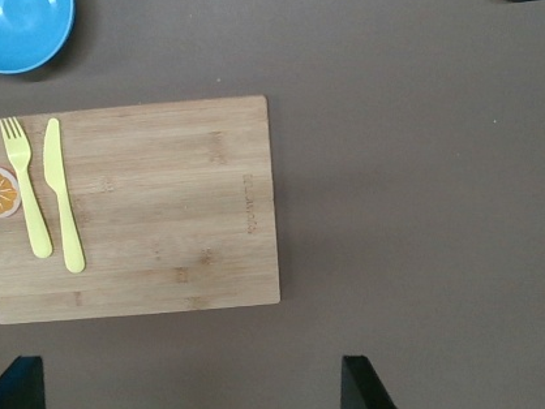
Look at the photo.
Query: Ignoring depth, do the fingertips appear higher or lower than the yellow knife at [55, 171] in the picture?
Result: lower
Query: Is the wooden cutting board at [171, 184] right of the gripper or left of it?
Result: left
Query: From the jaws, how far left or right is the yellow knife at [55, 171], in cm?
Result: 17.6 centimetres left
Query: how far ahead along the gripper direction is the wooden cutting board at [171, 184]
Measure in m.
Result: approximately 0.394 metres
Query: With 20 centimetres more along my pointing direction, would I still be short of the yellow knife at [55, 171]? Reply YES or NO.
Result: YES
